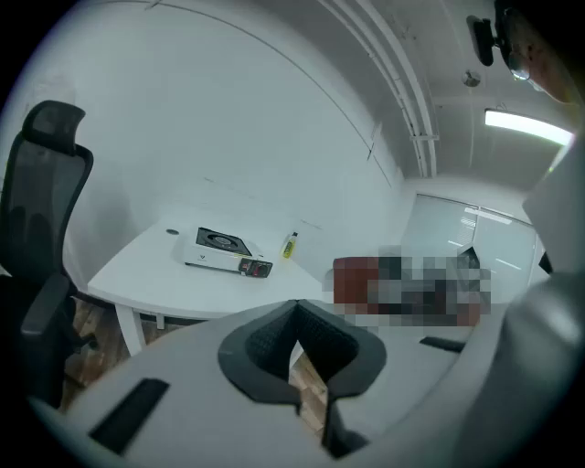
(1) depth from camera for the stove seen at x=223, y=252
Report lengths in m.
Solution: 0.450 metres
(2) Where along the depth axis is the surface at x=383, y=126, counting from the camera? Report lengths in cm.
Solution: 139.3 centimetres
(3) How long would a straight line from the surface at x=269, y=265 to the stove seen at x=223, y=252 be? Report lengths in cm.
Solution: 19.2 centimetres
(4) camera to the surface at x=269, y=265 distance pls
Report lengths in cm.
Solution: 55.9 centimetres
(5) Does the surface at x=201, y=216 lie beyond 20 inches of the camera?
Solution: yes
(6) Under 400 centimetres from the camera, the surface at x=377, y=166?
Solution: yes
